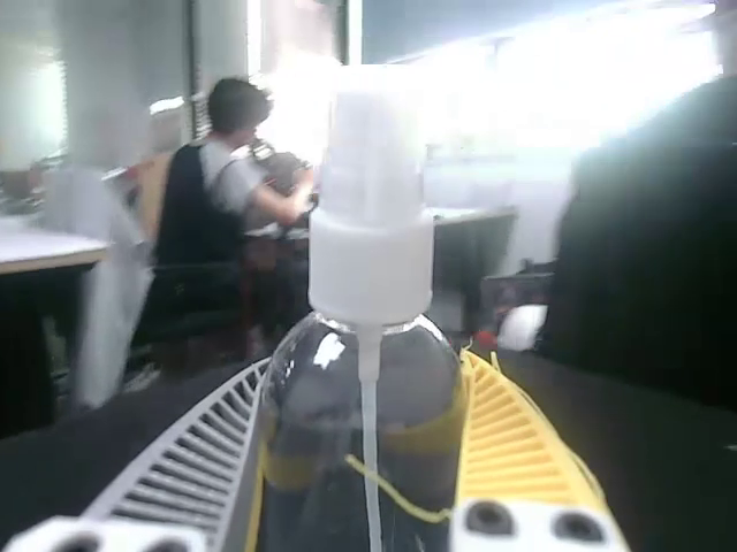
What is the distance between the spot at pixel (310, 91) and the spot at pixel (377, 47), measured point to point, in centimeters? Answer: 47.0 centimeters.
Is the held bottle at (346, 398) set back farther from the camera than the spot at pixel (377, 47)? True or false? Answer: False.
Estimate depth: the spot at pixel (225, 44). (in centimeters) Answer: 277.2 centimeters.
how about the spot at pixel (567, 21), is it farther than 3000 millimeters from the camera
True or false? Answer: False.
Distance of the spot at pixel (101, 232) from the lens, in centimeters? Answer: 148.8 centimeters.
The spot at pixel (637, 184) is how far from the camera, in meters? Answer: 0.560 meters.
